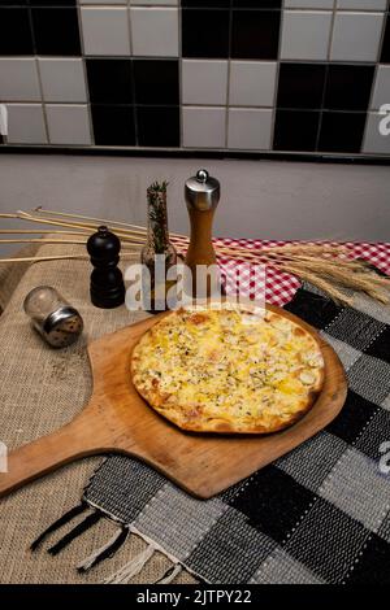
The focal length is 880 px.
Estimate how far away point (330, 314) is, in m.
1.50
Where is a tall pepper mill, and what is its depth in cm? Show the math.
Pixel: (202, 227)
Opposite edges: (202, 169), (203, 296)
Size in pixels = √((203 - 202)² + (296 - 169)²) = 127 px
Physical size ≈ 21.1 cm
Distance from the camera = focal length × physical size / size in pixels = 880 × 21.1 / 127 = 146.2 cm
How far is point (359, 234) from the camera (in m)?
2.18
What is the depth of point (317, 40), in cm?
184.4
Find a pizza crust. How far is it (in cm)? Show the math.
Pixel: (225, 373)
Opposite edges: (131, 365), (323, 377)
Size in pixels = √((323 - 131)² + (377 - 365)²) = 192 px
Physical size ≈ 29.6 cm
Distance from the camera = focal length × physical size / size in pixels = 880 × 29.6 / 192 = 135.7 cm
